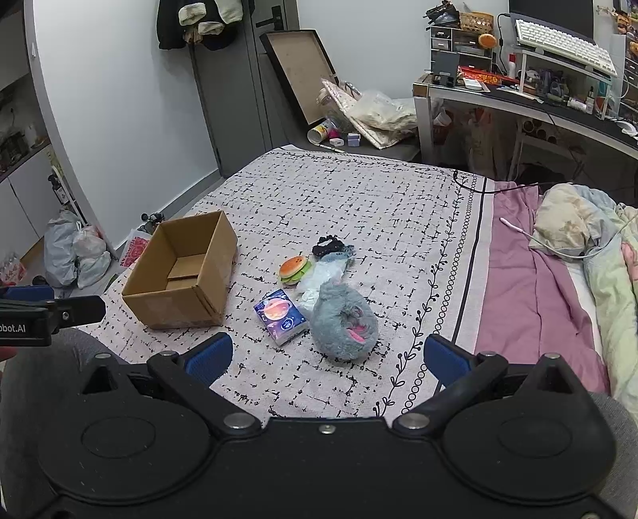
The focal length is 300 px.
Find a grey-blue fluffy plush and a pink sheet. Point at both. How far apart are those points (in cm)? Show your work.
Grey-blue fluffy plush: pixel (342, 309), depth ≈ 36.3 cm
Pink sheet: pixel (532, 314), depth ≈ 38.4 cm
Gap in the image plane ≈ 30.8 cm
Depth gap = 38.4 − 36.3 = 2.1 cm
Total distance = √(gap in the image plane² + depth gap²) = √(30.8² + 2.1²) = 30.9 cm
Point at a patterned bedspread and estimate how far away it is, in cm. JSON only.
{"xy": [419, 231], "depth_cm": 55.6}
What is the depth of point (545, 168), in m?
0.93
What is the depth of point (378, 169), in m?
0.76
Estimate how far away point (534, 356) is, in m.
0.34
